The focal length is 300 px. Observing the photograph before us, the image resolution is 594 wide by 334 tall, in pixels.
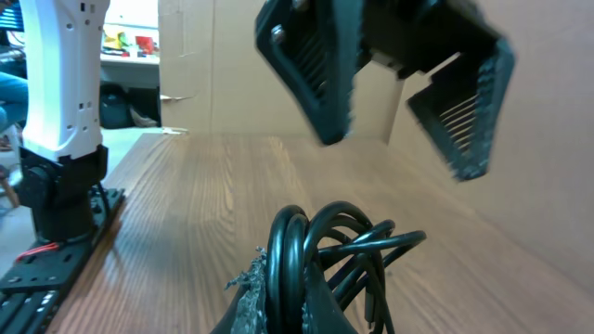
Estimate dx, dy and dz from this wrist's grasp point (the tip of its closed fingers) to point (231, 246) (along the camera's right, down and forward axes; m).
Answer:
(-0.102, 0.095, 0.391)

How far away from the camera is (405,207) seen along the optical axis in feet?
2.188

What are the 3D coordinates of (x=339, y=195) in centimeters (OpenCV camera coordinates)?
(10.0, 6.6, 68.5)

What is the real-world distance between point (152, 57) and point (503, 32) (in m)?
3.476

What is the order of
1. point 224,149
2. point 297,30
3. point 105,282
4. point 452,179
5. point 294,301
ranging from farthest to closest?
point 224,149
point 452,179
point 105,282
point 297,30
point 294,301

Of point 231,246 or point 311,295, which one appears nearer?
point 311,295

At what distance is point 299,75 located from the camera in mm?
141

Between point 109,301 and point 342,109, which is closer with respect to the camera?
point 342,109

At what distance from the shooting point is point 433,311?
0.406 metres

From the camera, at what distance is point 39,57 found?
1.023 ft

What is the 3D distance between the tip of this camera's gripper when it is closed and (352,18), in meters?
0.097

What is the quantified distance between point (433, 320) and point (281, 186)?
15.78 inches

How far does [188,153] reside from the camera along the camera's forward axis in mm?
818

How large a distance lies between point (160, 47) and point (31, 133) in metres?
0.601

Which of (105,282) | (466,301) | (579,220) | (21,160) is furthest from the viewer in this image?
(579,220)

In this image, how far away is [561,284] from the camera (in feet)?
1.590

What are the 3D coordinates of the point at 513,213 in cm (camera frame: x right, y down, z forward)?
(44.0, 9.6, 60.0)

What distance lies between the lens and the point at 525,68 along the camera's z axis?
59.8 centimetres

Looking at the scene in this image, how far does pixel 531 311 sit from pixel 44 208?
26.50 inches

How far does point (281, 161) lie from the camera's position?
830 mm

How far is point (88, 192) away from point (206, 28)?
626 mm

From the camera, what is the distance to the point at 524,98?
59.6 cm

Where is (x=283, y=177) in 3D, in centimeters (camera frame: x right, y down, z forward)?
(-2.8, 2.9, 74.3)

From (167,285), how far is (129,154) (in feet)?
1.609

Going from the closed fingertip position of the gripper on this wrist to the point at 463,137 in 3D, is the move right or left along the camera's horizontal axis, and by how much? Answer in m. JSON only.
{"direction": "right", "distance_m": 0.103}

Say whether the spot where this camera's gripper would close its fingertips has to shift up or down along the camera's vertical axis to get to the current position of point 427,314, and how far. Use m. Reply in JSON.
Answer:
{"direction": "down", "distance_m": 0.164}
